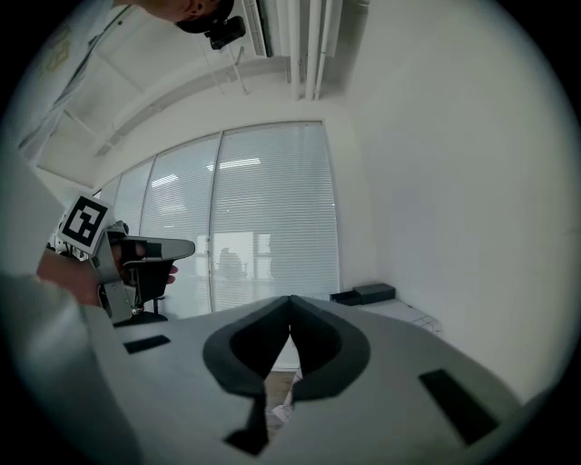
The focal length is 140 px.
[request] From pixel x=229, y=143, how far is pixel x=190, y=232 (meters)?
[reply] roughly 0.940 meters
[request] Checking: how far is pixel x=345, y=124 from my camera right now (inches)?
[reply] roughly 44.9 inches
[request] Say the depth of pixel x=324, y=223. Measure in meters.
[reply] roughly 1.040 meters
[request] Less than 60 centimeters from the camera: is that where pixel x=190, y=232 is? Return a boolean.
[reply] false
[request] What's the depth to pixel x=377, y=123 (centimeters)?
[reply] roughly 74.3 centimeters
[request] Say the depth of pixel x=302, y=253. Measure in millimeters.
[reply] roughly 1020 millimeters
